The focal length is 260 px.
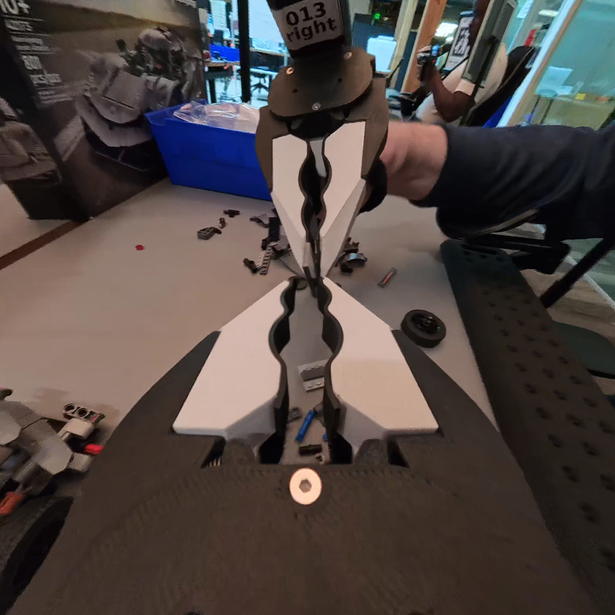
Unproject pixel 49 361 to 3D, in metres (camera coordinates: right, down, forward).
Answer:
(-0.207, 0.043, 0.207)

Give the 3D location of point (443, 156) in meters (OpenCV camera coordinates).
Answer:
(0.141, -0.155, 0.266)

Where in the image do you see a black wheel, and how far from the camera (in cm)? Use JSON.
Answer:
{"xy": [423, 327], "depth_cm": 26.5}

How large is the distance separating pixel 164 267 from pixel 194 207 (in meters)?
0.16

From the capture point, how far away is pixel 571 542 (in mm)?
151

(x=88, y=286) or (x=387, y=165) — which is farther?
(x=88, y=286)

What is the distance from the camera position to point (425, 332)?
0.860ft

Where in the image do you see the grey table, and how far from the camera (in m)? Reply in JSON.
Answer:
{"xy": [116, 299], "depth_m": 0.261}

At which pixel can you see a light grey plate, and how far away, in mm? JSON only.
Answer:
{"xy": [313, 376], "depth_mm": 223}

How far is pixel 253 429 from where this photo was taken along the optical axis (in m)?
0.07

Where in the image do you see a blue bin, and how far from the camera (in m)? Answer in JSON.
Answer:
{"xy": [206, 150], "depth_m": 0.407}

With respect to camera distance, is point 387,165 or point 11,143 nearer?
point 387,165

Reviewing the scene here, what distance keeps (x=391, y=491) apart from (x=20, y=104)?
1.465 feet

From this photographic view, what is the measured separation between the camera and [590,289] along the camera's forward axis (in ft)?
5.73

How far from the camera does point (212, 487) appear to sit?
0.05 metres

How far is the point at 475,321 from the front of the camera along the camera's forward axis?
284mm

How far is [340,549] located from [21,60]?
44.4 centimetres

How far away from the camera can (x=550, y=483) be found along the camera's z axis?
0.562 feet

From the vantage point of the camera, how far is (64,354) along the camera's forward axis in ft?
0.69

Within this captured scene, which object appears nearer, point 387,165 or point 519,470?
point 519,470

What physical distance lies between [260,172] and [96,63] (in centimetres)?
22.3

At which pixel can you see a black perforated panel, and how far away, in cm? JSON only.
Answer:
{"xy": [532, 366], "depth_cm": 23.7}
